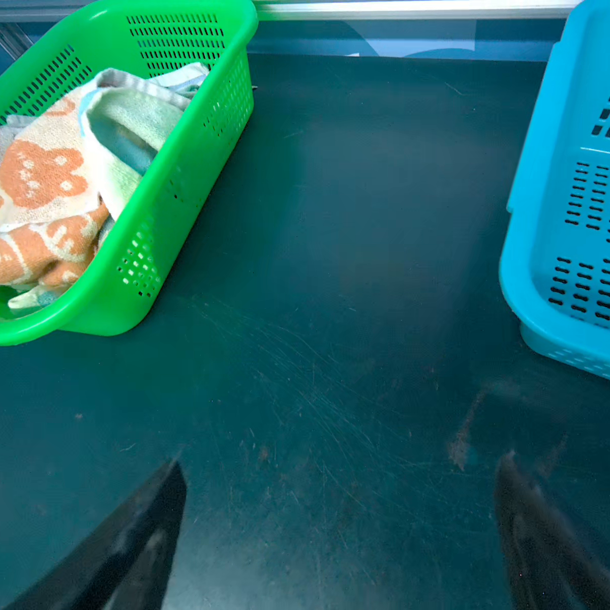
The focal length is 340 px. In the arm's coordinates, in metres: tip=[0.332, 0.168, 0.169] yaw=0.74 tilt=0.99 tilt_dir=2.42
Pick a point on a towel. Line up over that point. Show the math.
Towel: at (9, 217)
Where the gripper would land: (360, 487)
Gap right in the image ≈ -0.288 m
Gap up in the image ≈ 0.195 m
Image right, in the arm's axes = (cos(yaw), sin(yaw)) = (cos(0.74), sin(0.74)) = (0.738, 0.674)
Image up, in the arm's axes = (-sin(yaw), cos(yaw)) = (-0.674, 0.738)
Move = gap right × image right + gap up × image up = -0.288 × (0.738, 0.674) + 0.195 × (-0.674, 0.738) = (-0.344, -0.050) m
New position = tip + move = (0.332, 0.168) + (-0.344, -0.050) = (-0.012, 0.118) m
Length of the move = √((-0.344)² + (-0.050)²) = 0.348 m
Lined up before moving (within 0.02 m)? 0.348 ≥ 0.02, so no
